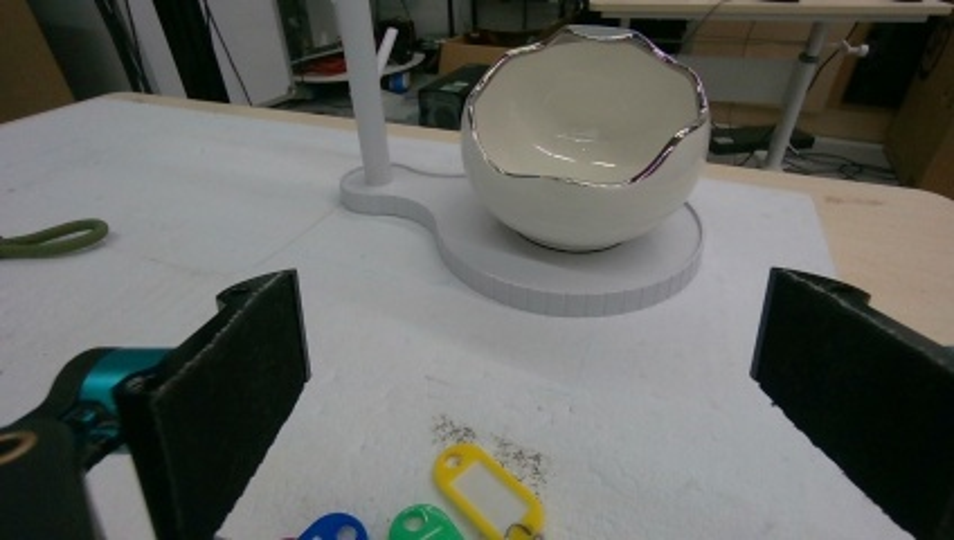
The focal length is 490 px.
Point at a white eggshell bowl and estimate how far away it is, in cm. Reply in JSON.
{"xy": [583, 129], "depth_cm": 32.2}
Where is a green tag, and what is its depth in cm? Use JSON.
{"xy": [415, 516], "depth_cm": 16.9}
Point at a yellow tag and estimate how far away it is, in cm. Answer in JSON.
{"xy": [482, 489], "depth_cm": 17.9}
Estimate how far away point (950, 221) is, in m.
0.334
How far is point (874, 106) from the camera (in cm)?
202.4
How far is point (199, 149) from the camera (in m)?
0.464
